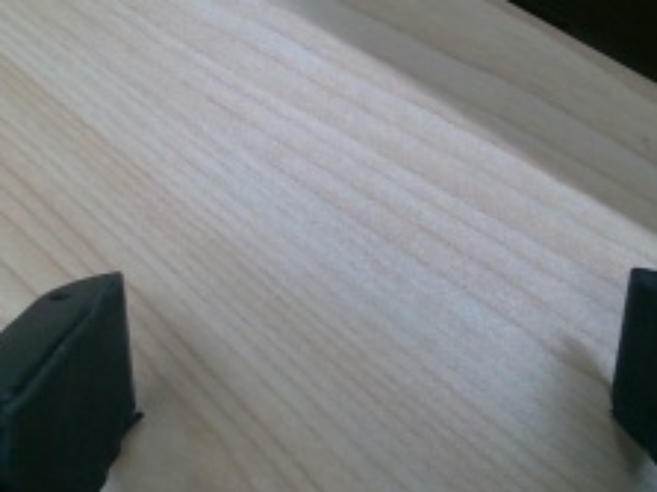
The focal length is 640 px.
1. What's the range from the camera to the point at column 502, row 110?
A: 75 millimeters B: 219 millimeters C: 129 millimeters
C
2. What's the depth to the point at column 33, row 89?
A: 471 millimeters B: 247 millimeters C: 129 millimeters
C
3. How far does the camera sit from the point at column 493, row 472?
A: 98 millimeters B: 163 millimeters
A
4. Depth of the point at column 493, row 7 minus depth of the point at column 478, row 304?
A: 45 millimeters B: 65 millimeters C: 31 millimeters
C
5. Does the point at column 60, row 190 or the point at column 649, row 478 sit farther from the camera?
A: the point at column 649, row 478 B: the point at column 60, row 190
B
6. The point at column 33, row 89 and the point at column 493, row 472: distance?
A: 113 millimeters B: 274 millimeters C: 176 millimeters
A
